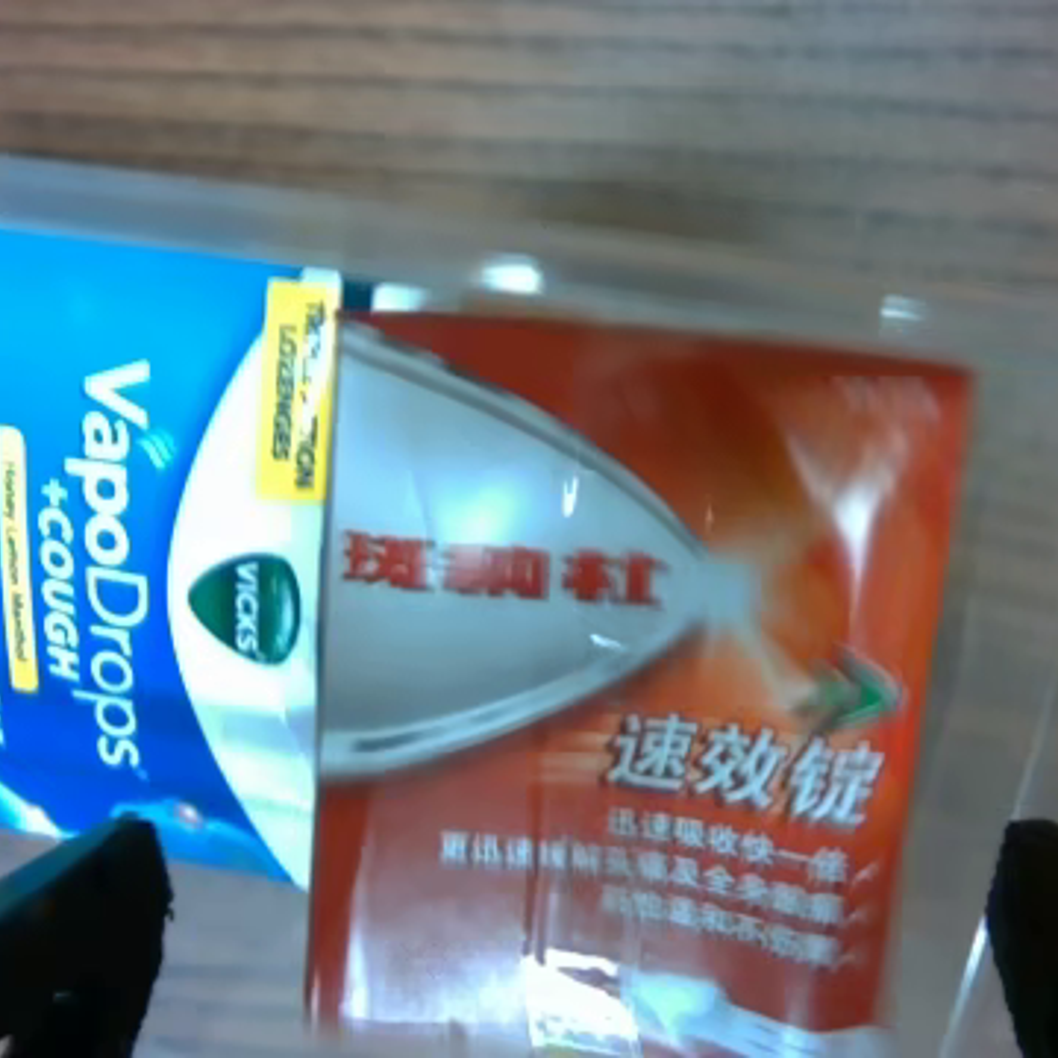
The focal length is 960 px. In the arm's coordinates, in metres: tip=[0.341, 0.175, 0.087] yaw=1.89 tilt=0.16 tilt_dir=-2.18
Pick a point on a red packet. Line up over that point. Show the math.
Red packet: at (642, 542)
Going straight down, the gripper lands at: (578, 782)
Error right in the picture ≈ 0.006 m
Error up in the picture ≈ 0.028 m
Picture right, in the arm's axes = (cos(yaw), sin(yaw)) = (cos(1.89), sin(1.89)) = (-0.314, 0.949)
Picture up, in the arm's axes = (-sin(yaw), cos(yaw)) = (-0.949, -0.314)
Move = error right * picture right + error up * picture up = 0.006 * (-0.314, 0.949) + 0.028 * (-0.949, -0.314) = (-0.028, -0.003) m
New position = tip + move = (0.341, 0.175) + (-0.028, -0.003) = (0.313, 0.172) m
Distance to move = sqrt((-0.028)^2 + (-0.003)^2) = 0.028 m
Lined up already (within 0.02 m)? 0.028 >= 0.02, so no
